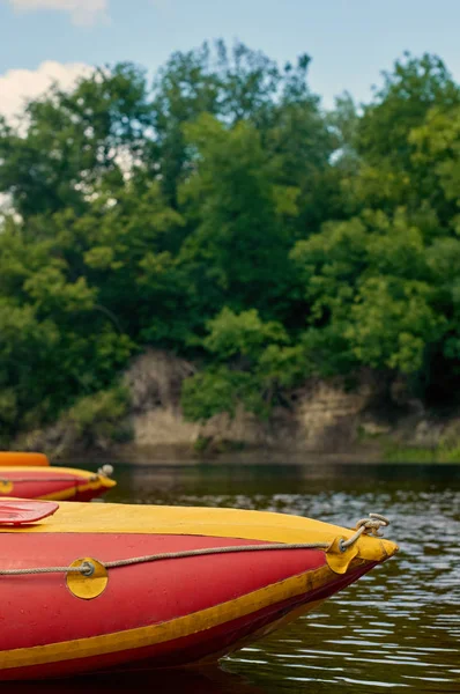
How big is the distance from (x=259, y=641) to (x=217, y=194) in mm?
44085

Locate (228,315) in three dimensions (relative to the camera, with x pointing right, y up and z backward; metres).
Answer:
(-0.07, 1.27, -49.03)

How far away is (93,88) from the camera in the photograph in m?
56.8

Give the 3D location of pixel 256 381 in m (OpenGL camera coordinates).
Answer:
(1.02, -1.34, -48.41)

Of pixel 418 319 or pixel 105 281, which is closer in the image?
pixel 418 319

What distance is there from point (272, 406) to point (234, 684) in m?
41.3

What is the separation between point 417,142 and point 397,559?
32932 mm

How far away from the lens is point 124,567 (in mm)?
7168

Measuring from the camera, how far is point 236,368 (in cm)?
5162

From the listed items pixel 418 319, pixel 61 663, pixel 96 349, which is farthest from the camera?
pixel 96 349

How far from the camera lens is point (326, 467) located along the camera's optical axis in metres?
36.3

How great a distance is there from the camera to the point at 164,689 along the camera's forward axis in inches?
298

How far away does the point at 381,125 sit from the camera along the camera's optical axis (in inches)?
1944

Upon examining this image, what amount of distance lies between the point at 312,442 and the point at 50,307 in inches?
504

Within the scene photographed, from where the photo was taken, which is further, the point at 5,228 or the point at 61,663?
the point at 5,228

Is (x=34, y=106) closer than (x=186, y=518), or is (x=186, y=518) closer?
(x=186, y=518)

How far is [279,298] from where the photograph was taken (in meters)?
52.9

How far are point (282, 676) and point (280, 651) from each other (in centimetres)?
81

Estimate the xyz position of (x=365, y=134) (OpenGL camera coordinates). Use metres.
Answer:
(5.49, 8.57, -49.72)

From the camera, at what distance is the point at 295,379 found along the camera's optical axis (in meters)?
48.3

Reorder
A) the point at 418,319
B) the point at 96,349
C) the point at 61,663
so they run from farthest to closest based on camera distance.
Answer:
the point at 96,349 > the point at 418,319 > the point at 61,663

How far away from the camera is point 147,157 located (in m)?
58.0

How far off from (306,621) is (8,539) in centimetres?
340
